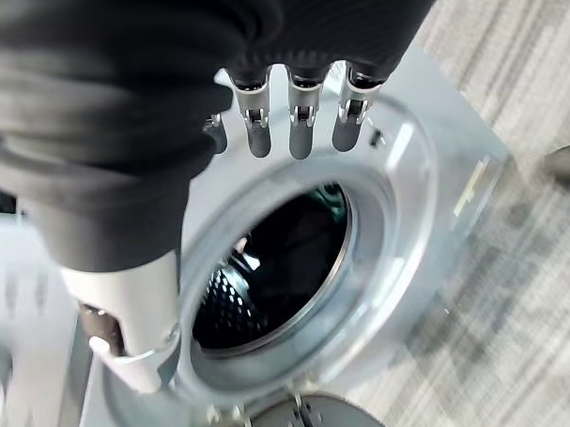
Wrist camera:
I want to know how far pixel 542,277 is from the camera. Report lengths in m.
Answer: Approximately 0.529 m
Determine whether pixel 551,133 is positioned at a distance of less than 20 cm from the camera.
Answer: No
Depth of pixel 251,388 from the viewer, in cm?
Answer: Approximately 43.8 cm
